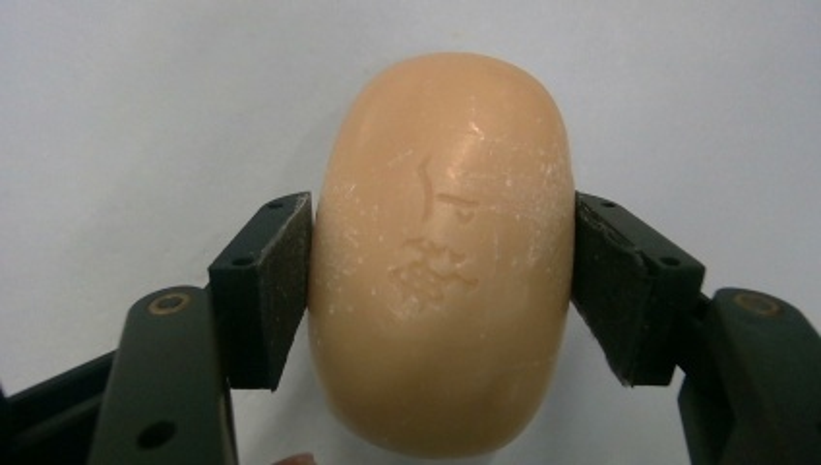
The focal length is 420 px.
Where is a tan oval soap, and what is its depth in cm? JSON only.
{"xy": [442, 250], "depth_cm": 7.6}
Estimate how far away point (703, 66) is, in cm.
13.0
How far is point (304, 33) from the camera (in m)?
0.133
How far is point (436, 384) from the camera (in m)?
0.078
